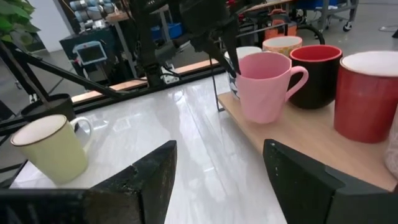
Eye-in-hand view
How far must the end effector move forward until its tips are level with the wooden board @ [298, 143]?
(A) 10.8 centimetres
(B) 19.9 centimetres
B
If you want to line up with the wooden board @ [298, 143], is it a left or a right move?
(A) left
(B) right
B
